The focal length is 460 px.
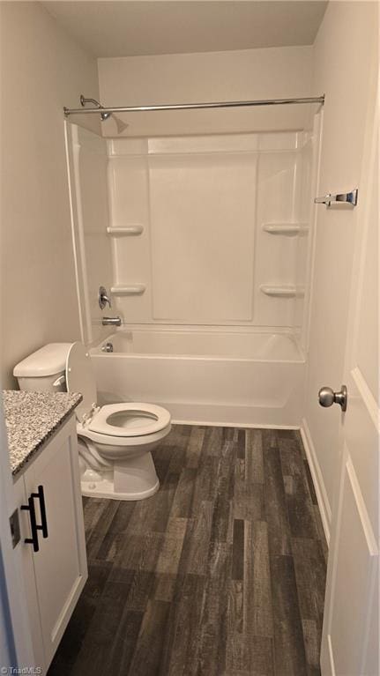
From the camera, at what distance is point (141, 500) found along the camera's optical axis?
7.65ft

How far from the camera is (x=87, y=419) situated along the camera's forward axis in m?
2.32

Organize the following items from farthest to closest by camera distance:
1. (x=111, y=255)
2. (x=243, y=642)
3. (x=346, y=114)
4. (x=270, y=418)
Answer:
(x=111, y=255) > (x=270, y=418) > (x=346, y=114) > (x=243, y=642)

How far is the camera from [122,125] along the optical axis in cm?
339

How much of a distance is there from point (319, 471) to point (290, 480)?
7.4 inches

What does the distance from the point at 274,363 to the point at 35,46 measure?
7.18ft

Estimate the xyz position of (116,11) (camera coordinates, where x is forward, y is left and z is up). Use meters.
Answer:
(2.44, 0.39, 1.74)

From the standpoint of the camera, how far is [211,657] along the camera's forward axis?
1514mm

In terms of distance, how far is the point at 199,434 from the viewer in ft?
9.88

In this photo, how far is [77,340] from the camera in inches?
116

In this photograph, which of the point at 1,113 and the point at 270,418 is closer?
the point at 1,113

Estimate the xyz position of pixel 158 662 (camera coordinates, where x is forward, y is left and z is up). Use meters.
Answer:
(1.50, 0.10, -1.06)

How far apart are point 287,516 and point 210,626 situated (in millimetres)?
711

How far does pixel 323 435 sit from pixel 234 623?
99 cm

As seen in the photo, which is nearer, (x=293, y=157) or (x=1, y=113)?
(x=1, y=113)

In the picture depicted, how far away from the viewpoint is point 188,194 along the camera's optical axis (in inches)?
138

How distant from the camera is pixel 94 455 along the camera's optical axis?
2.34 meters

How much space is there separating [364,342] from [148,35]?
2.65 meters

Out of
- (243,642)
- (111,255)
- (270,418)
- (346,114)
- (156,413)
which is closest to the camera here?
(243,642)

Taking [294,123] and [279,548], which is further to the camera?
[294,123]

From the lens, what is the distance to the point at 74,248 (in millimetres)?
2889

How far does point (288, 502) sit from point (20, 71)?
96.0 inches

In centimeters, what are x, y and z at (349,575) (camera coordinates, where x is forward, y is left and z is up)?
(109, -38, -57)
